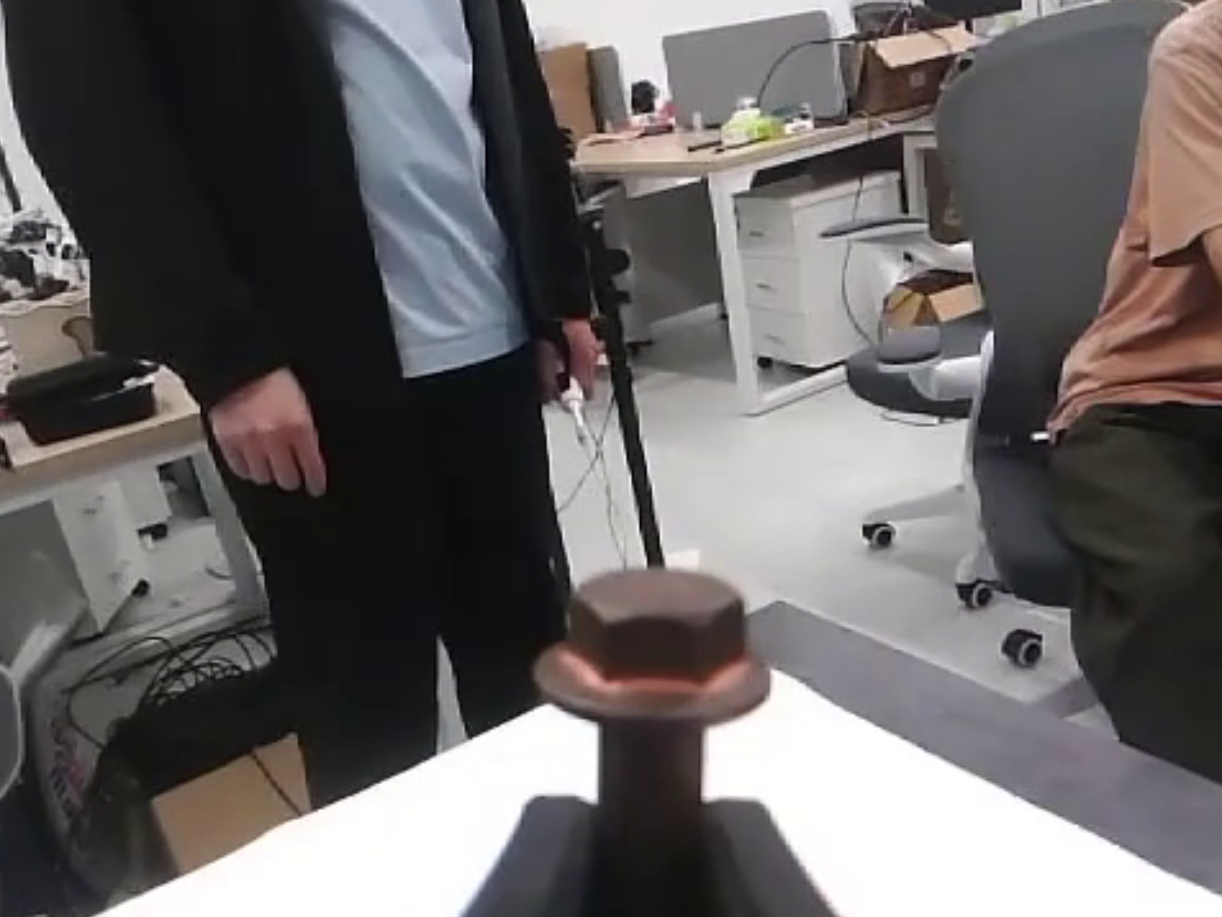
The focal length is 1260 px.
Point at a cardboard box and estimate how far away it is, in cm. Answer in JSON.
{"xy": [907, 70], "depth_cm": 334.4}
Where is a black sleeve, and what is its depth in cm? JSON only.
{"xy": [175, 304], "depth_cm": 103.9}
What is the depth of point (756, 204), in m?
3.468
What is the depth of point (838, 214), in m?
3.434
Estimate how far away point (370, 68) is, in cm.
107.7
